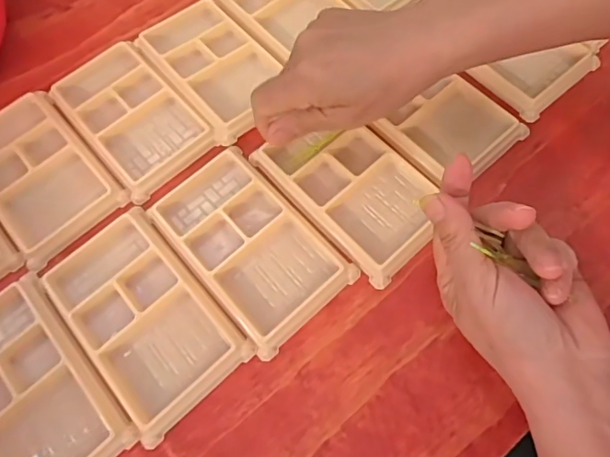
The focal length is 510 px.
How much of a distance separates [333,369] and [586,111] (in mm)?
258

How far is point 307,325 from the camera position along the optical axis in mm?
328

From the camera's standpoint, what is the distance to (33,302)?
0.349 metres

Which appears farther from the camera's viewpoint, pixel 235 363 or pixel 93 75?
pixel 93 75

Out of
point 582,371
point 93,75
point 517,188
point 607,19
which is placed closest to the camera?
point 582,371

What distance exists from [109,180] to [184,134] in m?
0.063

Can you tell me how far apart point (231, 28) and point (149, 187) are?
0.154m

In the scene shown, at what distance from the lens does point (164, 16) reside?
17.53 inches

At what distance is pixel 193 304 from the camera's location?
1.102 feet

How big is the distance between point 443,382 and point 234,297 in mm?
141

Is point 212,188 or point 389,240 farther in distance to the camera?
point 212,188

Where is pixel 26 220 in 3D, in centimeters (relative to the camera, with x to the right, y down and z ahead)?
(-19.6, -0.7, 38.3)

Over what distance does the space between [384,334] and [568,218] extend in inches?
5.71

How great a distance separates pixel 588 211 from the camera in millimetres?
325

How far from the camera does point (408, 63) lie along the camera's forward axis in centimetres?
28.1

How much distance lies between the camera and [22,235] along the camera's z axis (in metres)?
0.379

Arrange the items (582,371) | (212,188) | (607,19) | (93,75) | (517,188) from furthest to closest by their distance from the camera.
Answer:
(93,75), (212,188), (517,188), (607,19), (582,371)

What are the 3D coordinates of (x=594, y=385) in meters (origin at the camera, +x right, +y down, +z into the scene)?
(0.136, 0.073, 0.231)

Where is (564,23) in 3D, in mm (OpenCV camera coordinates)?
(151, -119, 276)

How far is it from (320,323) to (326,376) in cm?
3.2

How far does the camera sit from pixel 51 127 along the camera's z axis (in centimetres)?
40.9

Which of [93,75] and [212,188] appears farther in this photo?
[93,75]

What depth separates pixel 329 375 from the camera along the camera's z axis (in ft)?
1.027
